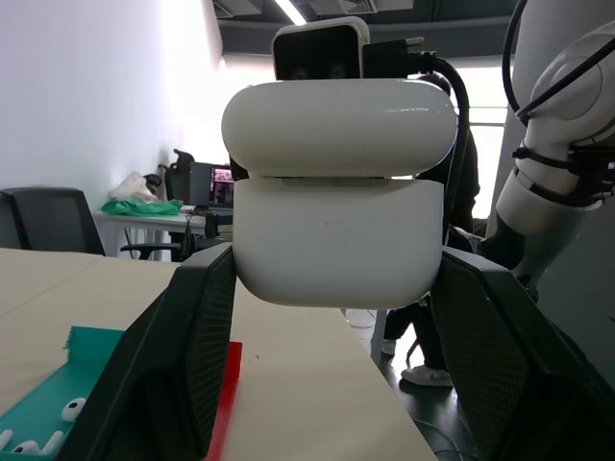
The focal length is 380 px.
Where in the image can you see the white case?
[338,202]

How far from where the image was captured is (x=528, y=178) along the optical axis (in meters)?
0.296

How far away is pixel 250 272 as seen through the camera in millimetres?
92

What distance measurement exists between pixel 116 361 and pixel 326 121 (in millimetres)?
58

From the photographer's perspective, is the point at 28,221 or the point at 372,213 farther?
the point at 28,221

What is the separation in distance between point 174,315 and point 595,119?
29.4 cm

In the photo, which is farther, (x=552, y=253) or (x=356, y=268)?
(x=552, y=253)

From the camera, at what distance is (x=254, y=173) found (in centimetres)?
8.9

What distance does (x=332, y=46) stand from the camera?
167 millimetres

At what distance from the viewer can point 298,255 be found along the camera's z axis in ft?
0.291

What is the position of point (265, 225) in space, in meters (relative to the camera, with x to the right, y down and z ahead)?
(-0.010, -0.002, 0.090)

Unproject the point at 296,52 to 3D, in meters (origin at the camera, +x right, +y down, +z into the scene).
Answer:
(-0.004, -0.081, 0.168)

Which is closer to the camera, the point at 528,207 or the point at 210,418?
the point at 210,418

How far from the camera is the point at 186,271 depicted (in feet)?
0.256

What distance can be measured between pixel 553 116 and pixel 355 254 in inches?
10.32

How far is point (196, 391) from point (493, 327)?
53mm

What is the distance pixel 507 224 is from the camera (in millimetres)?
320

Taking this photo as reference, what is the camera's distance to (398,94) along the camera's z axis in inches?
3.03
